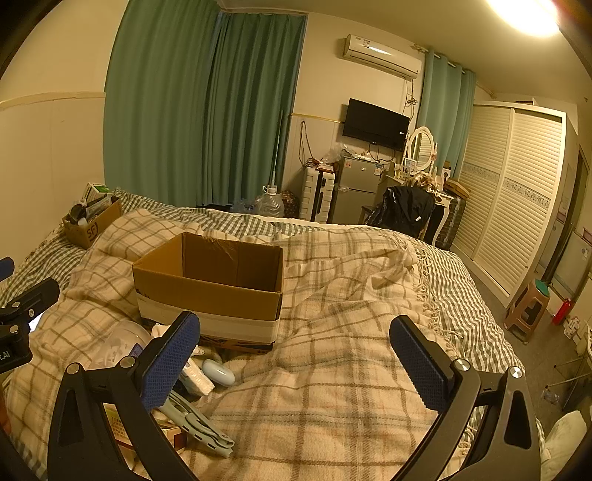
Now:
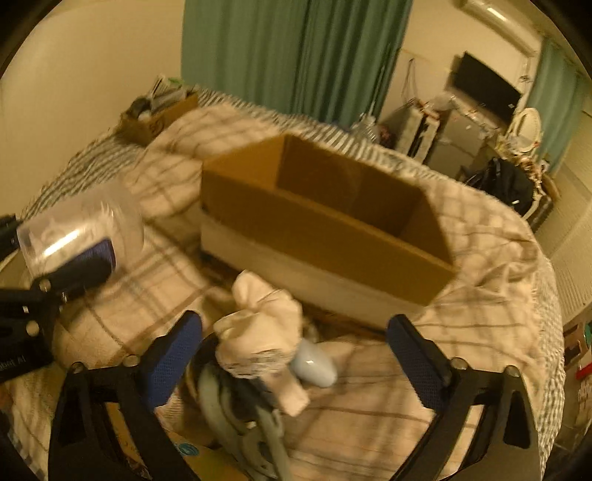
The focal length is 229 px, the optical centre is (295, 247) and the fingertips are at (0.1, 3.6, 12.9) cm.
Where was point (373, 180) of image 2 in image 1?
[245, 251]
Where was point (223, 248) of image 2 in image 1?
[153, 313]
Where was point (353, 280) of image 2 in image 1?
[231, 316]
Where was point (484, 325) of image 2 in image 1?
[345, 325]
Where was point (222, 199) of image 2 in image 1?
[146, 283]
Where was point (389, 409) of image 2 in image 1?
[262, 384]
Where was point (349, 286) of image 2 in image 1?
[230, 320]
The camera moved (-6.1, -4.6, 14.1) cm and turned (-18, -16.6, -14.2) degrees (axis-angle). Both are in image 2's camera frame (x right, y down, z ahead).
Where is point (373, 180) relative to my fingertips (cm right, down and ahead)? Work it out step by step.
Same point in image 1: (245, 251)
Lens distortion: too large to triangulate
Depth by eye: about 29.6 cm
Right of the camera: about 10.9 cm
Down from the camera: about -9.5 cm
From the fingertips = (right, down, depth) - fingertips = (10.9, -9.5, 29.6) - (0.1, 3.6, 12.9) = (10.8, -13.1, 16.7) cm
Between the fingers? no
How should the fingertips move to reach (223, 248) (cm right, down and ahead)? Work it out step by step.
Same point in image 1: (153, 313)
Lens distortion: too large to triangulate
Depth by eye: about 19.6 cm
Right of the camera: about -6.4 cm
Down from the camera: about 0.1 cm
From the fingertips = (right, down, depth) - fingertips = (-6.4, 0.1, 19.6) - (0.1, 3.6, 12.9) = (-6.5, -3.5, 6.7) cm
Between the fingers? no
